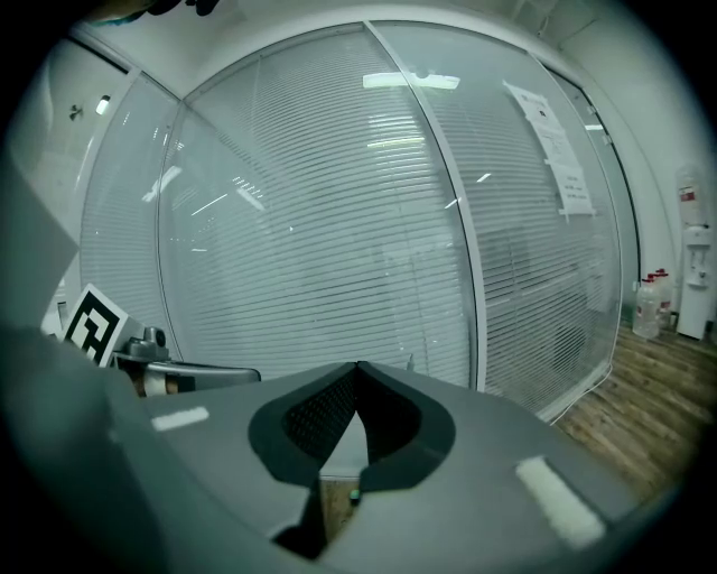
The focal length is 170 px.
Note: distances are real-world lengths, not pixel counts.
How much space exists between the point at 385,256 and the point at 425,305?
0.622ft

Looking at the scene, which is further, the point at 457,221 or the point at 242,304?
the point at 242,304

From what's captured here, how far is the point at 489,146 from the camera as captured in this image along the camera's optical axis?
41.0 cm

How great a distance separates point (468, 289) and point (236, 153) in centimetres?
95.3

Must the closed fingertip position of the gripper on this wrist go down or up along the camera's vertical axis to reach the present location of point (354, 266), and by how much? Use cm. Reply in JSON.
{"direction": "up", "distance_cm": 9.1}

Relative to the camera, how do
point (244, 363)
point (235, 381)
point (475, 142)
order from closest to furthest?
point (235, 381), point (475, 142), point (244, 363)

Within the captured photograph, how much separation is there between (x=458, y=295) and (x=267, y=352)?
2.185ft

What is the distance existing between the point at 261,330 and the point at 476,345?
2.325ft

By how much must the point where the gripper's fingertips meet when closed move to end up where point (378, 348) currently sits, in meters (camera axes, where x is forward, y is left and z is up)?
(0.396, -0.068, -0.161)

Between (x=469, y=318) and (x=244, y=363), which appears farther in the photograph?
(x=244, y=363)

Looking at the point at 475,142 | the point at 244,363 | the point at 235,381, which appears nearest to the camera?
the point at 235,381

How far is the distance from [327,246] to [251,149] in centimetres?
48.0

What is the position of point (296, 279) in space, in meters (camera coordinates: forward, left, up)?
(0.502, 0.191, -0.002)

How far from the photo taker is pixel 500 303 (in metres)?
0.46

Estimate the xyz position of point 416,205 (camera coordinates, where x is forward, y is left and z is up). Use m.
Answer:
(0.466, -0.171, 0.218)

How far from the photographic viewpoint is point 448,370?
497 millimetres

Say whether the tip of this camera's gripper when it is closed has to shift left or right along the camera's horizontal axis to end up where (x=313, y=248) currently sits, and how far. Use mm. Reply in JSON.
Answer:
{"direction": "left", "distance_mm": 128}

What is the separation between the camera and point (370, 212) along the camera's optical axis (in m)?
0.47

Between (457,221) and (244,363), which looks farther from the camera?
(244,363)

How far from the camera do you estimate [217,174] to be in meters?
0.48

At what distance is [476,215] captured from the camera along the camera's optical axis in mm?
443

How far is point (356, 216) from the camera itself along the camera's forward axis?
0.48 metres

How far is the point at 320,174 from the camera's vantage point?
0.47 metres

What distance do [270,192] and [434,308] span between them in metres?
0.64

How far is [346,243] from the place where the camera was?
0.49 metres

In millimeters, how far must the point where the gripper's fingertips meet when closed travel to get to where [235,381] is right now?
104

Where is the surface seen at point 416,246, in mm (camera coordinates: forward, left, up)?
(476, -168, 97)
